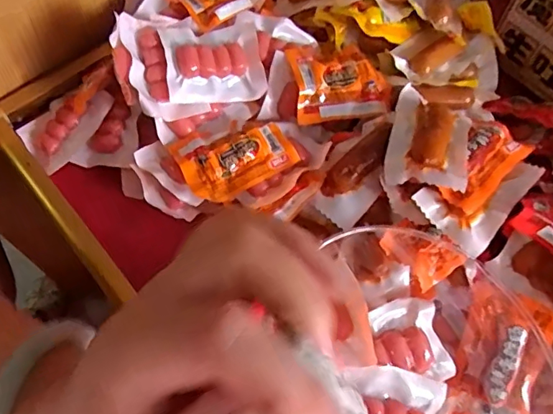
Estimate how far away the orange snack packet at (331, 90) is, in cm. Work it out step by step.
Edge pixels: (296, 85), (390, 85)
Physical size ≈ 8.3 cm
Size in the image = 390 − 296 = 94 px
Focal length ≈ 500 px
Depth = focal length × physical size / size in the image = 500 × 8.3 / 94 = 44.1 cm
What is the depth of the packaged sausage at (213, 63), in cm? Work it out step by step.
Edge pixels: (166, 63), (262, 63)
Physical size ≈ 8.3 cm
Size in the image = 262 − 166 = 96 px
Depth = focal length × physical size / size in the image = 500 × 8.3 / 96 = 43.2 cm
